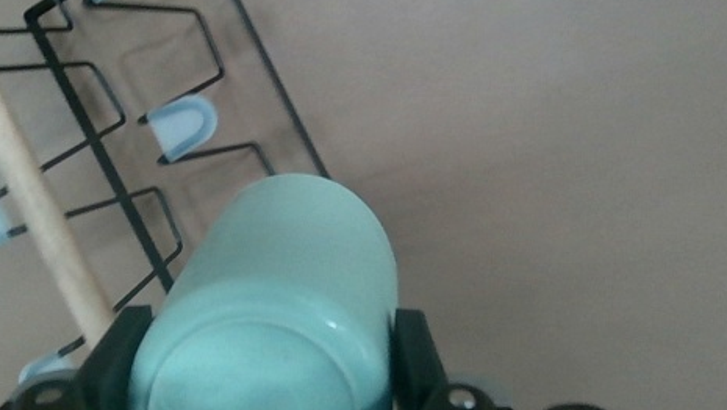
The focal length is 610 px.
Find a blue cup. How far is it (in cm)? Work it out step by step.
Position in the image: (258, 388)
Edges: (147, 332), (388, 332)
Apparent size = 388 - 147 = 241 px
True size ≈ 5.3 cm
Distance = focal length · true size / apparent size = 610 · 5.3 / 241 = 13.4 cm
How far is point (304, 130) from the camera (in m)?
0.375
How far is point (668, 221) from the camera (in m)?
0.347
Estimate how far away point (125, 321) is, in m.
0.144
